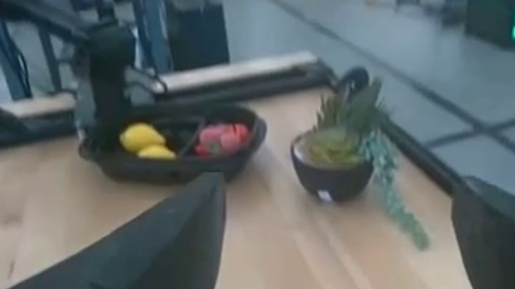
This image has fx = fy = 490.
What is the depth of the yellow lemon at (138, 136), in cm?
62.5
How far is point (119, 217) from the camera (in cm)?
55.5
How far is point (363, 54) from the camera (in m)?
3.638
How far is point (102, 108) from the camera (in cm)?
70.3
